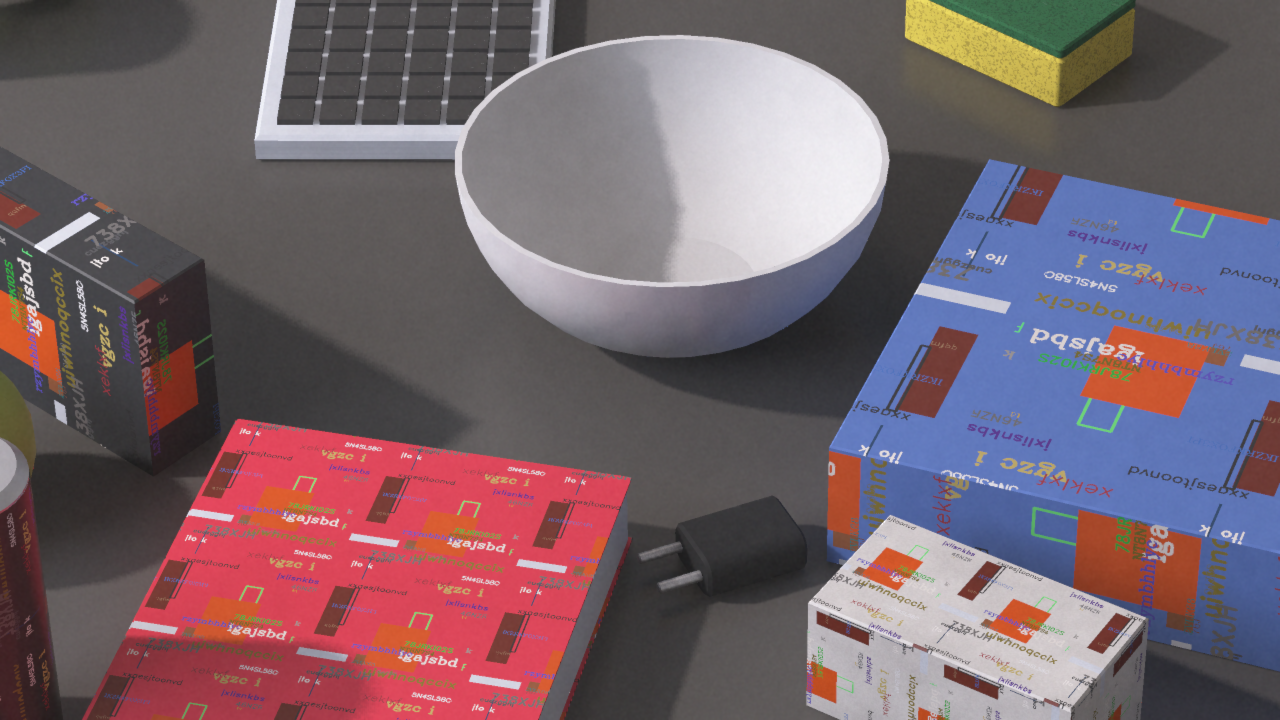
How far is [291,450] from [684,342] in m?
0.169

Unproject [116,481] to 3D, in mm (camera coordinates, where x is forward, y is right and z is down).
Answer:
(1666, -213, 49)

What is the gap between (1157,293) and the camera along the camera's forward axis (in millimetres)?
1659

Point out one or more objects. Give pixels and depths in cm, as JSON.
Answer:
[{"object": "plug", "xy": [734, 547], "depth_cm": 160.1}, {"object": "box", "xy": [965, 639], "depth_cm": 150.6}]

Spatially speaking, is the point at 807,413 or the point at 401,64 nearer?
the point at 807,413

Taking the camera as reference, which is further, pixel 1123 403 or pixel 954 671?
pixel 1123 403

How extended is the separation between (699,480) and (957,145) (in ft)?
0.859

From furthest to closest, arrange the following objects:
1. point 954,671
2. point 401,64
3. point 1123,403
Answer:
1. point 401,64
2. point 1123,403
3. point 954,671

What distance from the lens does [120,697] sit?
4.981ft

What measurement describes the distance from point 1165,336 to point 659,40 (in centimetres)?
28.1

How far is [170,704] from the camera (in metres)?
1.515

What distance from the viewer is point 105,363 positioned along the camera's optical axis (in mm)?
1650

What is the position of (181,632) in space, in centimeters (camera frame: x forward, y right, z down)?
(154.6, -17.3, 10.3)

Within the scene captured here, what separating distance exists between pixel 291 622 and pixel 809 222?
33.9 cm

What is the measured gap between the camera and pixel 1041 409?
160.1 centimetres

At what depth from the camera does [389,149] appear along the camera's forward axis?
72.26 inches

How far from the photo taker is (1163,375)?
1617 mm

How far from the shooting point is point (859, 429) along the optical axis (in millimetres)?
1593
